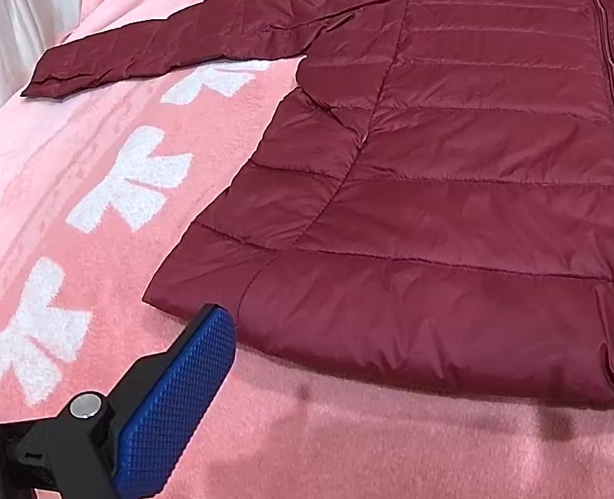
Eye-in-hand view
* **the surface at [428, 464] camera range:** 19.1 centimeters
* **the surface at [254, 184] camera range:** 30.1 centimeters
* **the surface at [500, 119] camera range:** 27.4 centimeters
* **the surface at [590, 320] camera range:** 17.6 centimeters
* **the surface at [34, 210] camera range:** 38.0 centimeters
